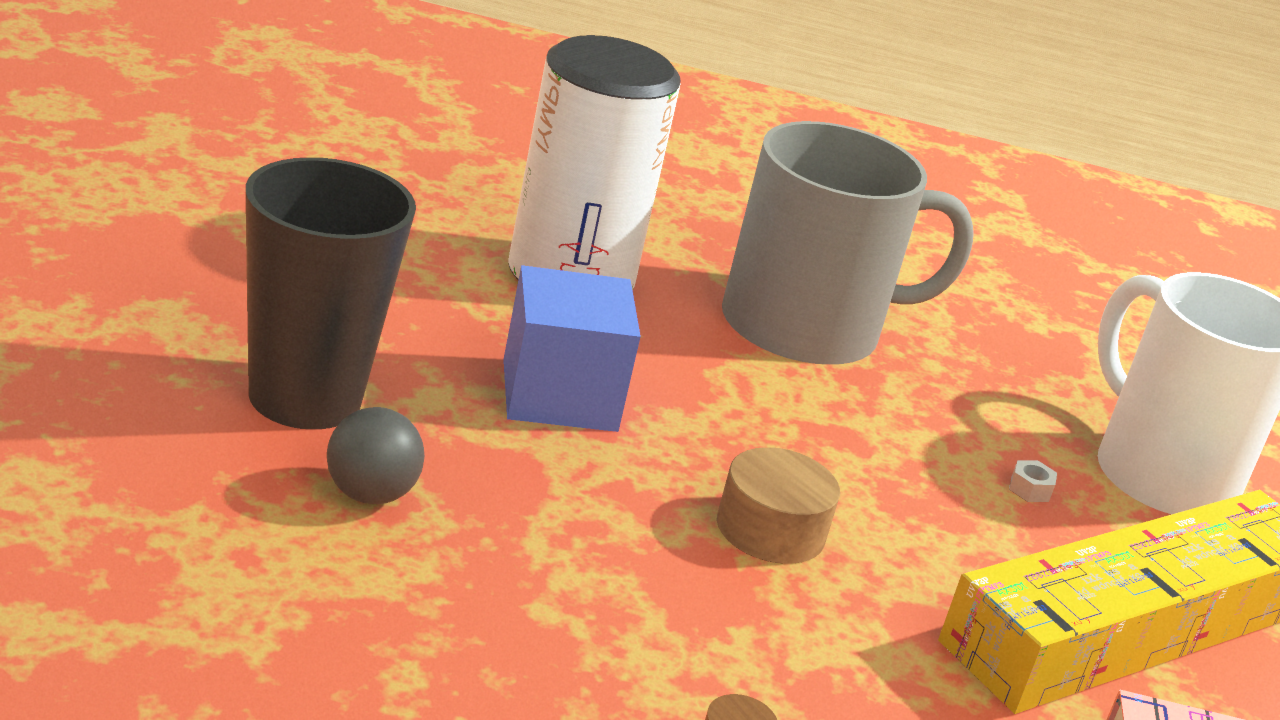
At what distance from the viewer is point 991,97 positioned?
3307 mm

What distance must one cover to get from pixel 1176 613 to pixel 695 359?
269 millimetres

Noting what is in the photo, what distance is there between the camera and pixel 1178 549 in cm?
82.7

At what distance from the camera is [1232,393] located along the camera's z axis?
2.902ft

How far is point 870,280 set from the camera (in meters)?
0.96

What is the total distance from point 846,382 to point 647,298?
0.11 m

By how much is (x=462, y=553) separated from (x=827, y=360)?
26.3 centimetres

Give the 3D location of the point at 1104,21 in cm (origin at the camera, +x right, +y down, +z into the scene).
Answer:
(90.0, -65.6, 377.2)

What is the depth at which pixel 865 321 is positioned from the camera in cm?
97.2

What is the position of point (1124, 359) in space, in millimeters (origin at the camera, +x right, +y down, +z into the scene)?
(260, 0, 1045)

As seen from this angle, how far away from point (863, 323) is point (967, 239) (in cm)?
7.2

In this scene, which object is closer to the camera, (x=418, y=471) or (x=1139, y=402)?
(x=418, y=471)

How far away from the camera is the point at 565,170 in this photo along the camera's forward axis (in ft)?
3.07

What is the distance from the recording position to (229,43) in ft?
3.81

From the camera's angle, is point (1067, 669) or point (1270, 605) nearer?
point (1067, 669)

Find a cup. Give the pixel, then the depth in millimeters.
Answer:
[319,284], 792 millimeters

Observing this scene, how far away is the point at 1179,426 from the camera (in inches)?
35.41

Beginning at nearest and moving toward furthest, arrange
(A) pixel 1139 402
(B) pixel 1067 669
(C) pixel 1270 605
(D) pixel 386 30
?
(B) pixel 1067 669 → (C) pixel 1270 605 → (A) pixel 1139 402 → (D) pixel 386 30
